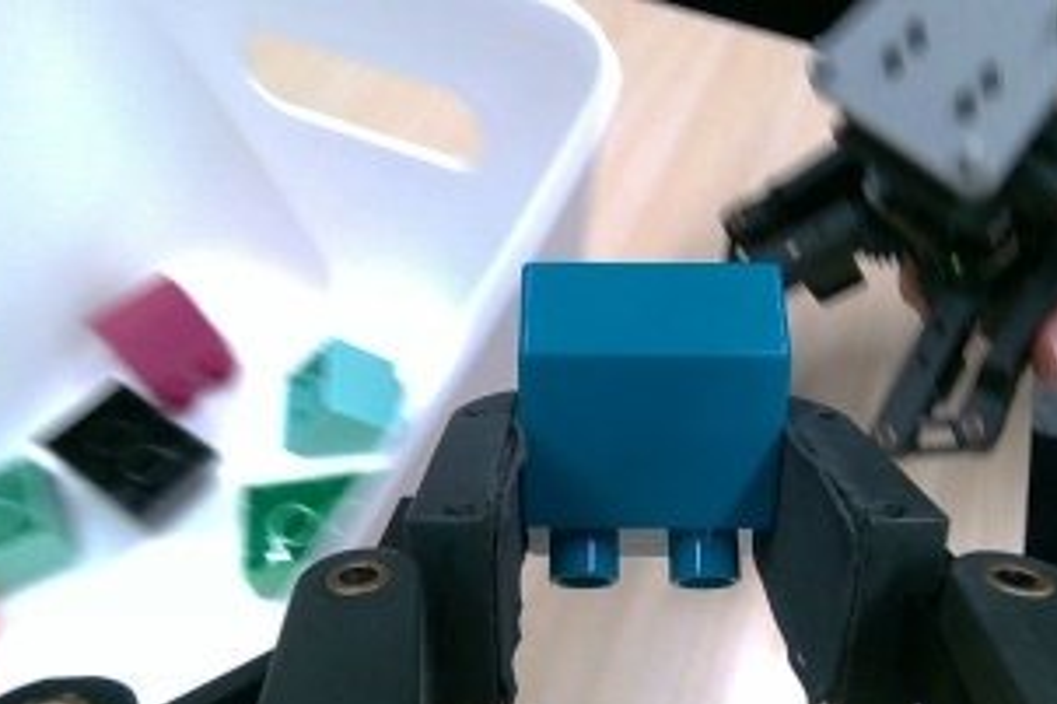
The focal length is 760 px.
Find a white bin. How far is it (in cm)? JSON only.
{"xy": [71, 159], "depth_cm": 24.0}
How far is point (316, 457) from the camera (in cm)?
27.3
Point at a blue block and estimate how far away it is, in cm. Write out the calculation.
Pixel: (656, 352)
Opposite edges: (519, 397), (785, 397)
Size in the image = 785 - 519 = 266 px
True size ≈ 3.3 cm
Distance from the camera = focal length * true size / size in the image = 760 * 3.3 / 266 = 9.4 cm
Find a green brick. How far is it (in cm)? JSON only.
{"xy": [1, 541], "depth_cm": 22.4}
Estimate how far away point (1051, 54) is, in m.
0.154
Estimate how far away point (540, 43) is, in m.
0.192
